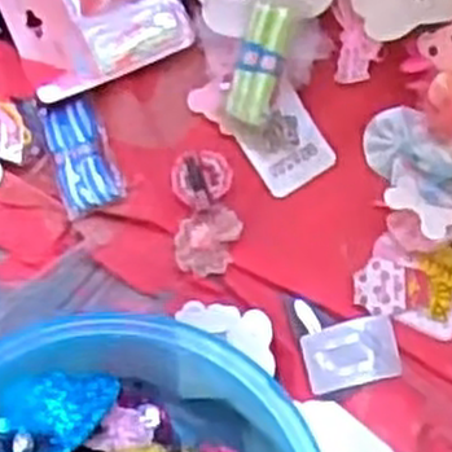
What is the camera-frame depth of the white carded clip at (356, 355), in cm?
57.1
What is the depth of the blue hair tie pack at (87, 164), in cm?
59.0
